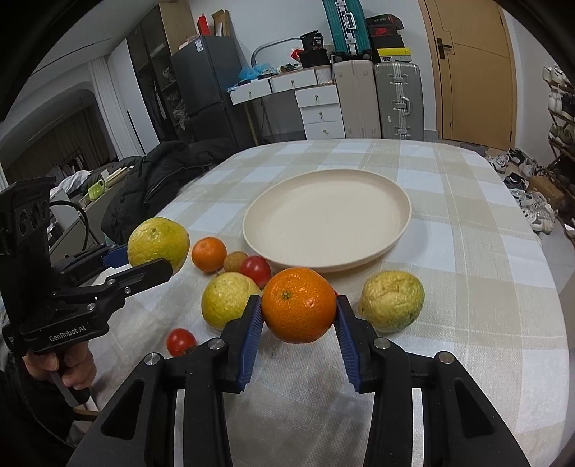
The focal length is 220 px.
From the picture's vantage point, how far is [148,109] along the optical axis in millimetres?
2194

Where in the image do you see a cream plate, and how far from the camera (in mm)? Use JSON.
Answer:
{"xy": [405, 211], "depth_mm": 220}

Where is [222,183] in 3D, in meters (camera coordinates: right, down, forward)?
(-0.164, -0.140, 0.447)

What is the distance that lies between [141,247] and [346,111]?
69.09 inches

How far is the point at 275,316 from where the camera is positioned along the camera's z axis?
10.7cm

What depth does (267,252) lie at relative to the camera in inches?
9.37

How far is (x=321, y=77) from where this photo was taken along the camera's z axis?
1376 mm

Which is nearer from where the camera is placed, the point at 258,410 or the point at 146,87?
the point at 258,410

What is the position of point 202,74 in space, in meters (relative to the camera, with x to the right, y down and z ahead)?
(-1.041, -1.907, 1.687)

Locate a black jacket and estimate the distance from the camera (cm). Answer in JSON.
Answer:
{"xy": [161, 179], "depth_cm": 70.9}

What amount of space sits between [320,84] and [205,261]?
181.0 cm

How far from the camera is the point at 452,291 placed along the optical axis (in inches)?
6.28

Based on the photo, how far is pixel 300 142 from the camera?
0.565m

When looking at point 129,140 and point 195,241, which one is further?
point 129,140

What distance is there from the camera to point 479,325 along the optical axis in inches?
5.00

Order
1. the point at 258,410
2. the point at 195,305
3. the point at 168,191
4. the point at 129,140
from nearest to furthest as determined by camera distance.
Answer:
the point at 258,410
the point at 195,305
the point at 168,191
the point at 129,140

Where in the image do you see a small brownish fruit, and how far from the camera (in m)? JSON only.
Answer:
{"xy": [236, 261], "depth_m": 0.215}

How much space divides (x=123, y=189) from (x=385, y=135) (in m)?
1.704

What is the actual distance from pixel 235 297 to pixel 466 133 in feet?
8.071

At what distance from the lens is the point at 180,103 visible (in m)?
2.060
